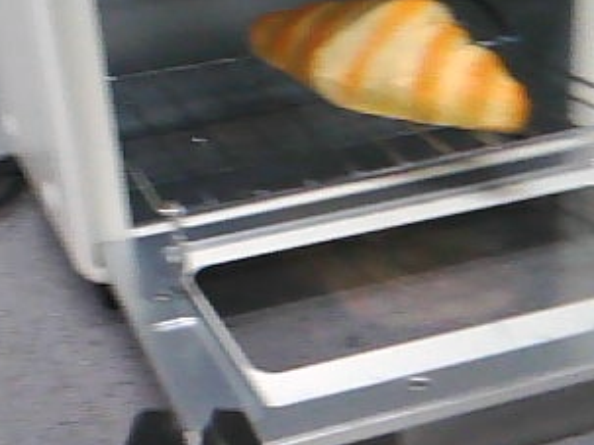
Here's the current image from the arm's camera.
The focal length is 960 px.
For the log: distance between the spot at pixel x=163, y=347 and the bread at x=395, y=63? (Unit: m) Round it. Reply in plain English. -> roughly 0.18 metres
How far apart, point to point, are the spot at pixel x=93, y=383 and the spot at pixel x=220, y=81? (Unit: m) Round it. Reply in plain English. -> 0.26 metres
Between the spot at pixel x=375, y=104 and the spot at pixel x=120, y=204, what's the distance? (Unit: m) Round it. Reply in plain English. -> Best guess: 0.13 metres.
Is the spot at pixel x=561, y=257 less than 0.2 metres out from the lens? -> no
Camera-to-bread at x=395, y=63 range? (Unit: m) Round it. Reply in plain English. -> Around 0.46 metres.
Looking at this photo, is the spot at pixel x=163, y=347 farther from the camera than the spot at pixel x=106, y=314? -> no
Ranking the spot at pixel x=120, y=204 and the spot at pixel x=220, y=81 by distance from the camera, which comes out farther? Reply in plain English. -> Farther: the spot at pixel x=220, y=81
